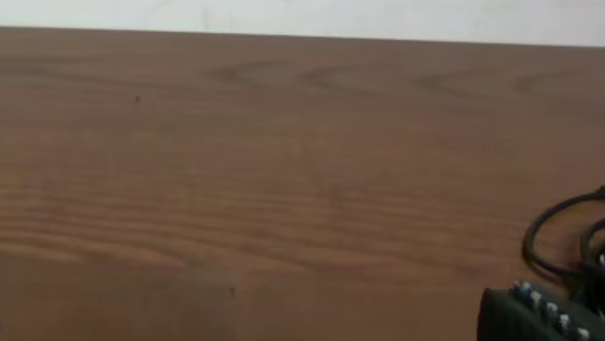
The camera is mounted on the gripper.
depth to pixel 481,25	0.612 meters
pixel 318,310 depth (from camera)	0.308 meters
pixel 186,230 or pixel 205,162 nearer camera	pixel 186,230
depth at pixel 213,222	0.357 meters
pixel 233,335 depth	0.290 meters
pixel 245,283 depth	0.318 meters
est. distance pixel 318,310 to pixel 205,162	0.154 meters
